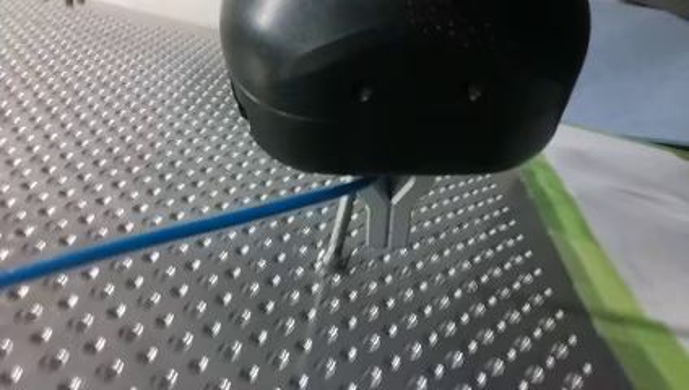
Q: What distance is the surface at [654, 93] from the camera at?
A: around 81.0 centimetres
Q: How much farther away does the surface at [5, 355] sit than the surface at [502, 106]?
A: around 9.6 centimetres
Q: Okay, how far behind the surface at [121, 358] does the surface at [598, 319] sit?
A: around 9.7 centimetres
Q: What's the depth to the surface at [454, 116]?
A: around 8.4 centimetres
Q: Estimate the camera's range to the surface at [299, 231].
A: around 29.1 centimetres
